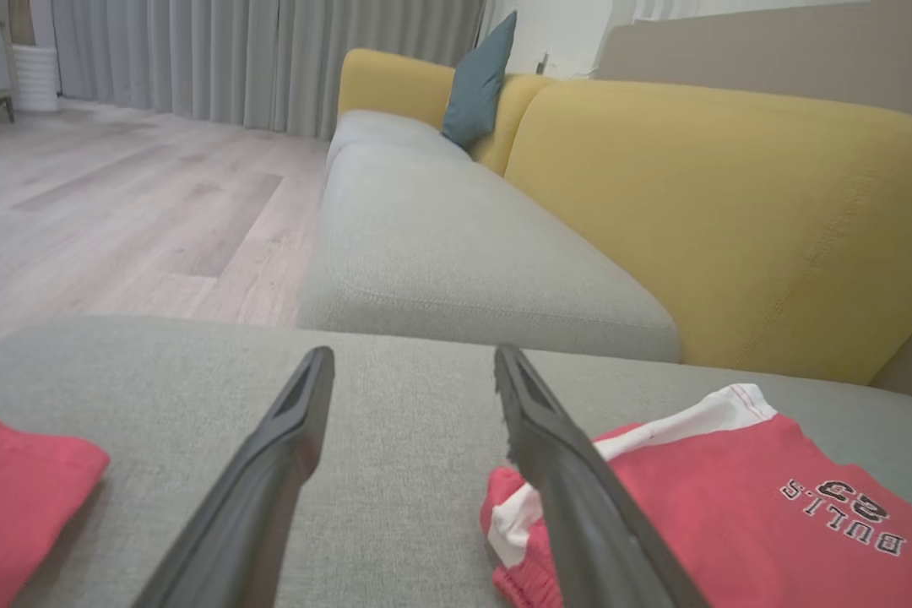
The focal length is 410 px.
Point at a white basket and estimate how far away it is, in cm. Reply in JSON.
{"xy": [34, 57], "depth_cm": 221.4}
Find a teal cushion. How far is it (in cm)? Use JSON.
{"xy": [480, 70], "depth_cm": 166.6}
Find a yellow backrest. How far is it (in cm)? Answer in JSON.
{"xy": [762, 199], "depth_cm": 56.9}
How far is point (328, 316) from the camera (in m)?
0.531
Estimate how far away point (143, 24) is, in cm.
284.3
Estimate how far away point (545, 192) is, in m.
1.185
